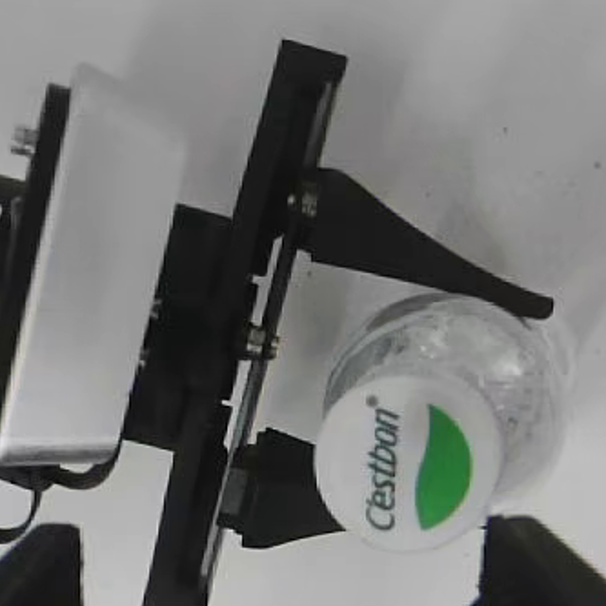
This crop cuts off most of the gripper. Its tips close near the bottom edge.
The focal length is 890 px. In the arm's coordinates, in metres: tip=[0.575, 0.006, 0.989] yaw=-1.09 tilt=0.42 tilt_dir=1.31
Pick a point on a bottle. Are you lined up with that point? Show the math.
Bottle: pixel (443, 397)
Spot straight below the gripper: (338, 522)
Gap right in the picture: about 0.017 m
Gap up in the picture: about 0.022 m
Picture right, in the arm's axes = (cos(yaw), sin(yaw)) = (cos(-1.09), sin(-1.09)) = (0.462, -0.887)
Picture up, in the arm's axes = (-sin(yaw), cos(yaw)) = (0.887, 0.462)
Move = gap right * picture right + gap up * picture up = 0.017 * (0.462, -0.887) + 0.022 * (0.887, 0.462) = (0.027, -0.005) m
Goal = tip + move = (0.575, 0.006) + (0.027, -0.005) = (0.602, 0.001) m
Distance to move = sqrt(0.027^2 + (-0.005)^2) = 0.027 m
Lined up (within 0.02 m)? 0.027 >= 0.02, so no
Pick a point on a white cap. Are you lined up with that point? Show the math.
White cap: pixel (410, 450)
Spot straight below the gripper: (338, 522)
Gap right in the picture: about 0.012 m
Gap up in the picture: about 0.013 m
Picture right, in the arm's axes = (cos(yaw), sin(yaw)) = (cos(-1.09), sin(-1.09)) = (0.462, -0.887)
Picture up, in the arm's axes = (-sin(yaw), cos(yaw)) = (0.887, 0.462)
Move = gap right * picture right + gap up * picture up = 0.012 * (0.462, -0.887) + 0.013 * (0.887, 0.462) = (0.017, -0.005) m
Goal = tip + move = (0.575, 0.006) + (0.017, -0.005) = (0.592, 0.001) m
Distance to move = sqrt(0.017^2 + (-0.005)^2) = 0.018 m
Lined up (within 0.02 m)? 0.018 < 0.02, so yes
